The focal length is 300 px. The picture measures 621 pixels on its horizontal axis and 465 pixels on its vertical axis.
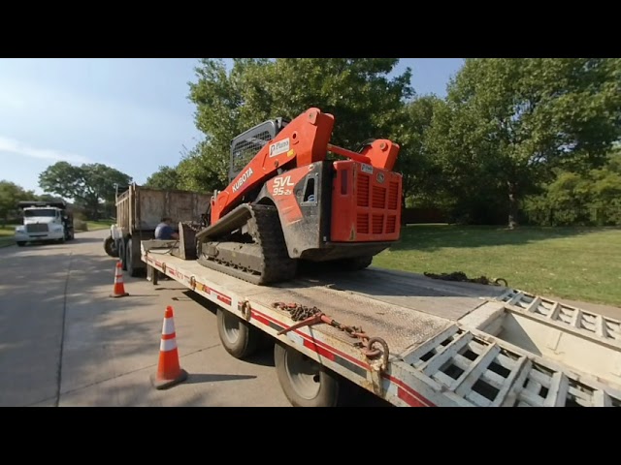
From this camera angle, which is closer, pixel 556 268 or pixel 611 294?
pixel 611 294

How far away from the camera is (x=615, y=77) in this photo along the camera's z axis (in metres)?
18.0

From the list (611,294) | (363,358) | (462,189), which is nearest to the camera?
(363,358)

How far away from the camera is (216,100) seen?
52.0 feet

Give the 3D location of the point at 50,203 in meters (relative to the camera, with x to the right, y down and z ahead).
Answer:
(-18.88, -2.08, 21.94)

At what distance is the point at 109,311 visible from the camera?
5.59m

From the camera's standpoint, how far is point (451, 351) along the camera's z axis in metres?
2.12

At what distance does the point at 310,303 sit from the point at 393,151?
2460 millimetres

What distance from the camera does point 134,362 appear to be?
364cm

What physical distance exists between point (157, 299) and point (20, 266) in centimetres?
778

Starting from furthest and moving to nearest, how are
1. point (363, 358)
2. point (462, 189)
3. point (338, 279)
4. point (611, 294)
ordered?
point (462, 189), point (611, 294), point (338, 279), point (363, 358)

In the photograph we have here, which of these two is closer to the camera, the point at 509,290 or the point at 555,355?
the point at 555,355

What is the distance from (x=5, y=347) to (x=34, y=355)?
2.07ft

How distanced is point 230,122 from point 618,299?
1456 cm

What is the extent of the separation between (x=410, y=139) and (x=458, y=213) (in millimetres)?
21409

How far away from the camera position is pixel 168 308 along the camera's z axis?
3.25m

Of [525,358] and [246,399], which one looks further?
[246,399]

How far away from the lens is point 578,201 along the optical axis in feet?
87.6

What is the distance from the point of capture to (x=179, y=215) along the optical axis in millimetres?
9742

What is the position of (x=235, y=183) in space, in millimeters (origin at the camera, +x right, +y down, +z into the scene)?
(-1280, -834, 5133)

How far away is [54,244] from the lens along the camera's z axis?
63.6 ft

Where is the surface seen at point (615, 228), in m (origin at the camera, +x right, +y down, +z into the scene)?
(21.03, -0.30, 20.78)

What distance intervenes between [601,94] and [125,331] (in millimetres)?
24837
